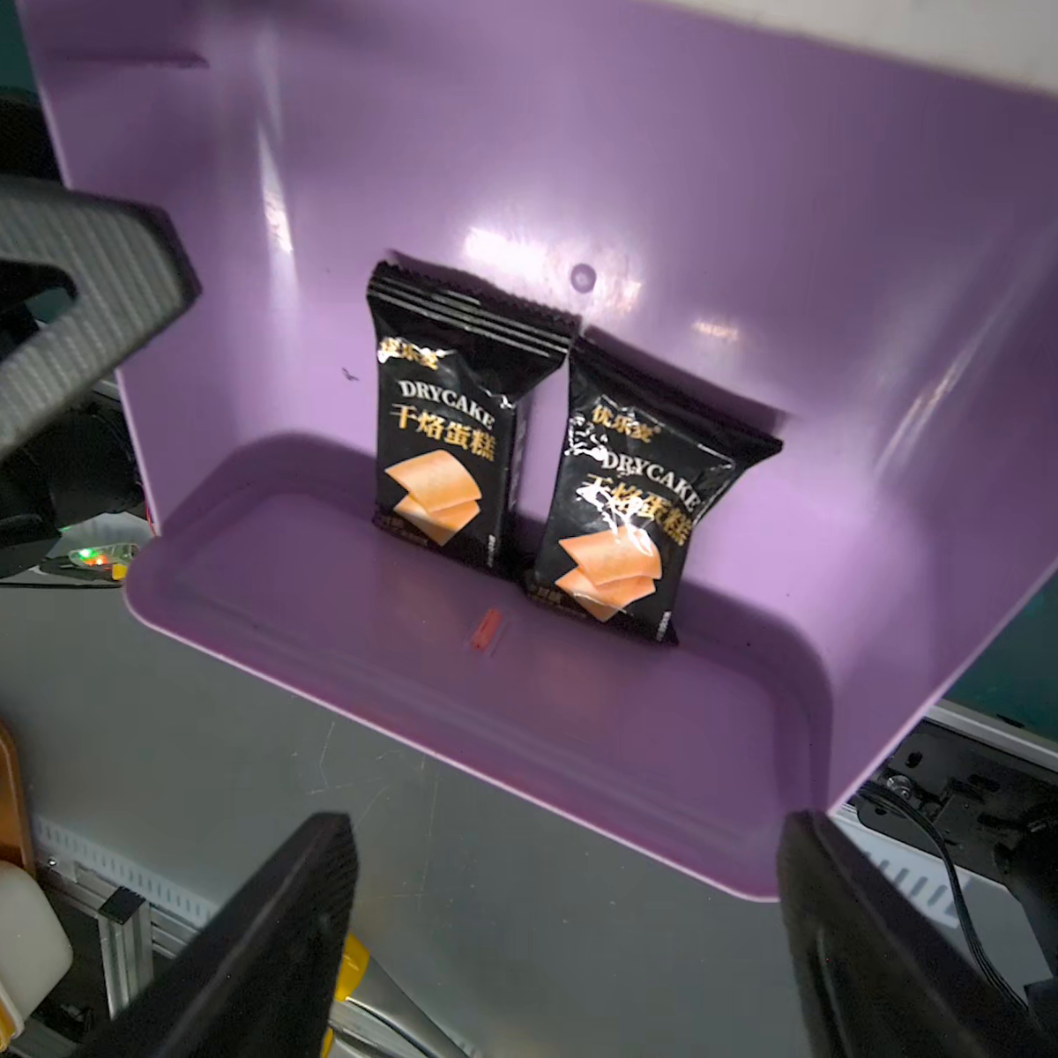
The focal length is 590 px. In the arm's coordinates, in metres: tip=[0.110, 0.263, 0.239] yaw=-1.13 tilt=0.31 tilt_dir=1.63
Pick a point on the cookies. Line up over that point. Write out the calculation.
Cookies: pixel (632, 515)
Where the gripper would land: (651, 564)
Offset right in the image ~ -0.008 m
Offset up in the image ~ 0.017 m
Image right, in the arm's axes = (cos(yaw), sin(yaw)) = (cos(-1.13), sin(-1.13)) = (0.427, -0.904)
Image up, in the arm's axes = (-sin(yaw), cos(yaw)) = (0.904, 0.427)
Move = offset right * image right + offset up * image up = -0.008 * (0.427, -0.904) + 0.017 * (0.904, 0.427) = (0.012, 0.014) m
Target = tip + move = (0.110, 0.263) + (0.012, 0.014) = (0.122, 0.277) m
Length of the move = sqrt(0.012**2 + 0.014**2) = 0.018 m
Lined up already (within 0.02 m)? 0.018 < 0.02, so yes
